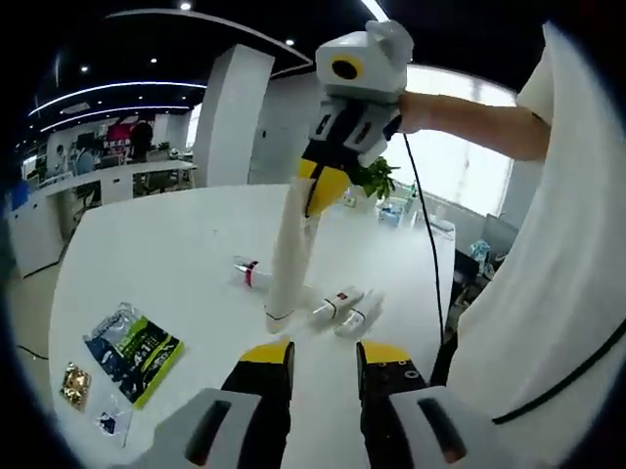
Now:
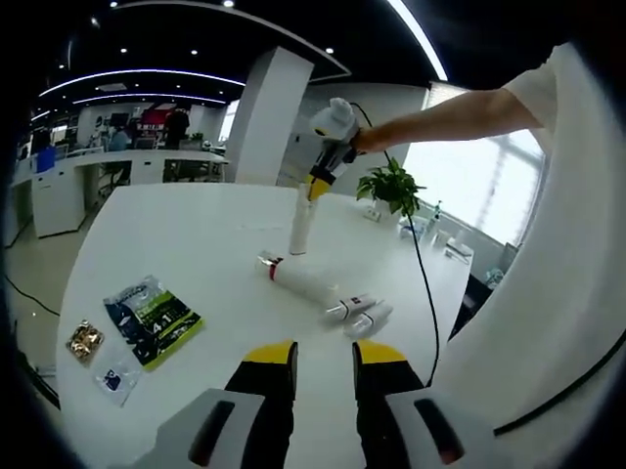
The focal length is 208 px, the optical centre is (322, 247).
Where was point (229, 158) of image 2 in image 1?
[197, 163]
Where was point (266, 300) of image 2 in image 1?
[246, 310]
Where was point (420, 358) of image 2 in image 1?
[418, 352]
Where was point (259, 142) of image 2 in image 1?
[226, 142]
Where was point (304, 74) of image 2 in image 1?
[265, 69]
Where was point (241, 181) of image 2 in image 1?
[211, 184]
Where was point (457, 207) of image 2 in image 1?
[433, 184]
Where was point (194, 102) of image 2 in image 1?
[157, 111]
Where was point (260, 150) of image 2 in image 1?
[228, 151]
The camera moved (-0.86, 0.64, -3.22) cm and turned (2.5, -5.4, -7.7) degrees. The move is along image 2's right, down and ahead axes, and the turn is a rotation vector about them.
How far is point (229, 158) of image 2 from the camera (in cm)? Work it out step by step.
Match in image 1: (197, 163)
Lens distortion: too large to triangulate
Depth ≈ 263.1 cm
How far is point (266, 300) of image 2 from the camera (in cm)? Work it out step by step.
Match in image 1: (246, 310)
Lens distortion: too large to triangulate
Depth ≈ 33.9 cm
